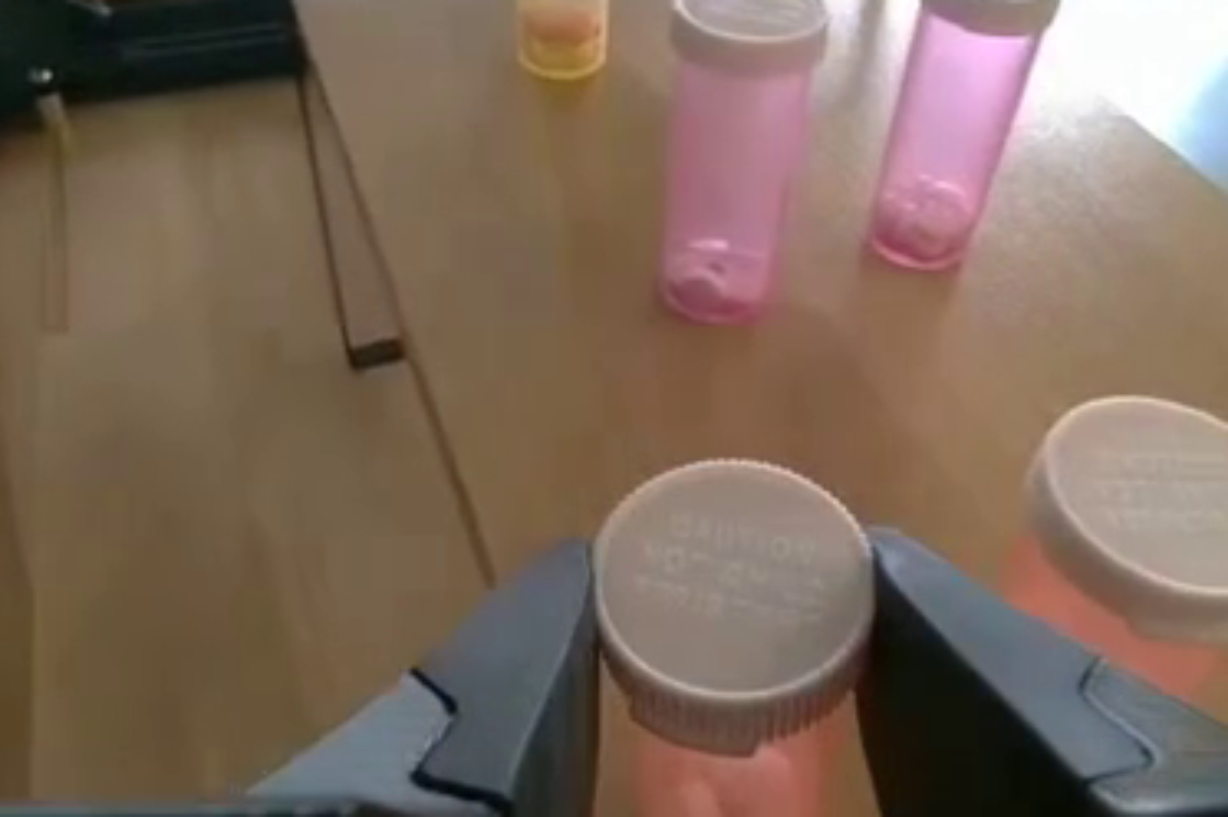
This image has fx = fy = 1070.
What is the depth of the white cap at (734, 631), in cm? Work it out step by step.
True size: about 2.8 cm
Endpoints: (734, 459), (734, 756)
Size in the image = 756 - 459 = 297 px
Depth = focal length * true size / size in the image = 1070 * 2.8 / 297 = 10.1 cm
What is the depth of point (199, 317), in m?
0.420
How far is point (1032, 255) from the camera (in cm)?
23.6
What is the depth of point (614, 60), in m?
0.283
